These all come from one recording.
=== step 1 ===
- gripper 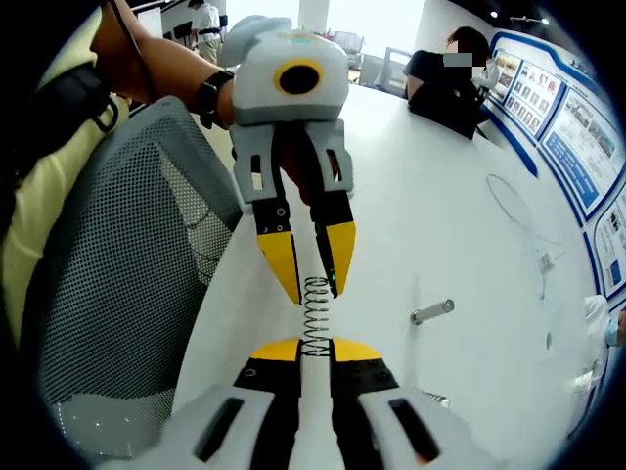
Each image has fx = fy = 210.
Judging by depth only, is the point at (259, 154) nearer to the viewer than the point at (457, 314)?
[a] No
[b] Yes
b
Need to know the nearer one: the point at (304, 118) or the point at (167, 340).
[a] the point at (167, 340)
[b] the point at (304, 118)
b
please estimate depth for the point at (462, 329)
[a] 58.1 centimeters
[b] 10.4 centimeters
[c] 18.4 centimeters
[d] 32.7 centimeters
c
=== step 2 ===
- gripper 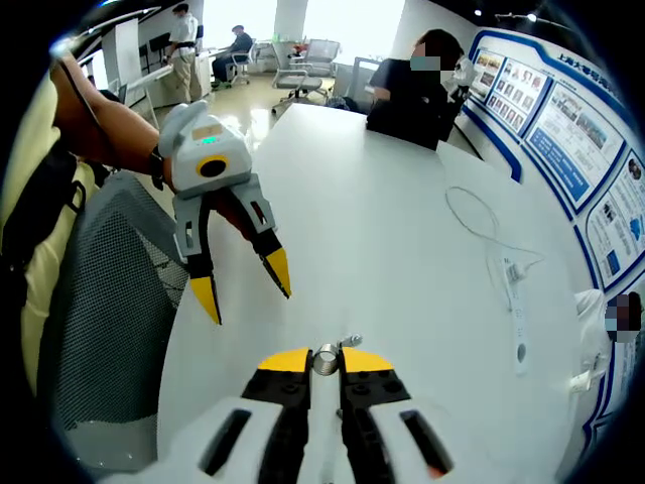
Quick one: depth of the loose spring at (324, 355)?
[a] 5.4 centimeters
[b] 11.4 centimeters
b
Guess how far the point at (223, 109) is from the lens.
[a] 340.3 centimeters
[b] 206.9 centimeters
b
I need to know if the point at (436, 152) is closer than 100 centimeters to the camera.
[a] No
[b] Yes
b
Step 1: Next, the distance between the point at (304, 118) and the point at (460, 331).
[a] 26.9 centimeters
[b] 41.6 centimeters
a
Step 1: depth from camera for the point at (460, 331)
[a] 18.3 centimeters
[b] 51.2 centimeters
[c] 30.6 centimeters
a
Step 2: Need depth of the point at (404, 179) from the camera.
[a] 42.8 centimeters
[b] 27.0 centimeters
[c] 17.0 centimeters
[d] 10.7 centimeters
a
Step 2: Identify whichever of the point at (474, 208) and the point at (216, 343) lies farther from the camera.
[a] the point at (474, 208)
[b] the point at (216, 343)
a
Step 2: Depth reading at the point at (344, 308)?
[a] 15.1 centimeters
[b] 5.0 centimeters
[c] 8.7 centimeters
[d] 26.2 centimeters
d
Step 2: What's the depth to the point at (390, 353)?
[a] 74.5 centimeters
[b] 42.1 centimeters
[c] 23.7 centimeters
c
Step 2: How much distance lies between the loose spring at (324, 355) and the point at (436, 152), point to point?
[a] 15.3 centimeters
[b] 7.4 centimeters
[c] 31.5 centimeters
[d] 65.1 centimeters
d
